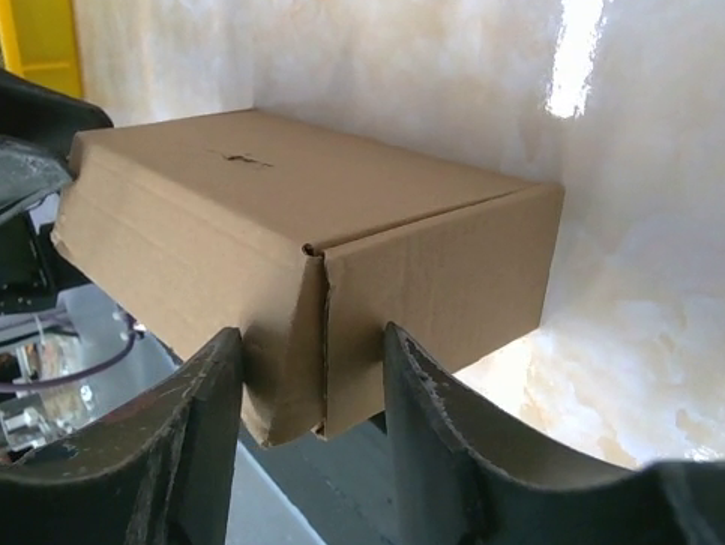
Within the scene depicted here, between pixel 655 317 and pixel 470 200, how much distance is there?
0.206 ft

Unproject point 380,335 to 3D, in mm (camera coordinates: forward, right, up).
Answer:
(147, 4, -16)

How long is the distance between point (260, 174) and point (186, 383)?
95 millimetres

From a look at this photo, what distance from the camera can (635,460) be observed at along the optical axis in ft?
0.62

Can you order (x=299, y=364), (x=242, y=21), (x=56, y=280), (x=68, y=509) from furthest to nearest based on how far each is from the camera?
(x=56, y=280), (x=242, y=21), (x=299, y=364), (x=68, y=509)

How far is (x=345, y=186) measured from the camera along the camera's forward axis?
17.2 cm

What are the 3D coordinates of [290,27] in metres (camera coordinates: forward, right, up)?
(0.262, -0.033, 0.111)

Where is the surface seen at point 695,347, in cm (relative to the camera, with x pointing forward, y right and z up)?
(16.4, 9.0, -2.0)

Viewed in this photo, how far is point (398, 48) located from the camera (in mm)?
216

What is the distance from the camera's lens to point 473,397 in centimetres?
10.0

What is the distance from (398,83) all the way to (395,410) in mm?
142

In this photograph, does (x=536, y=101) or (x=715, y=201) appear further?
(x=536, y=101)

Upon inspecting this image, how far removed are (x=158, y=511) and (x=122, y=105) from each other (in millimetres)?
456

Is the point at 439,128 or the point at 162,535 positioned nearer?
the point at 162,535

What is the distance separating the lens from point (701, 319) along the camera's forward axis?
0.16 metres

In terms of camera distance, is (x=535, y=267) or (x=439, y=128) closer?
(x=535, y=267)

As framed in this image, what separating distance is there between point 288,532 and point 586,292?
304 millimetres

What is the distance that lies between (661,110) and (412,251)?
0.07 metres

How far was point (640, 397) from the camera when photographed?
0.594 feet

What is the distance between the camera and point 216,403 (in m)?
0.10

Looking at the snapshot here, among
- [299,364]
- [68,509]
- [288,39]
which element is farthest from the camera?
[288,39]

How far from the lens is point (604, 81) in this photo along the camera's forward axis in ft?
0.53

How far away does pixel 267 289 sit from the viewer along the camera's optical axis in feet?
0.44
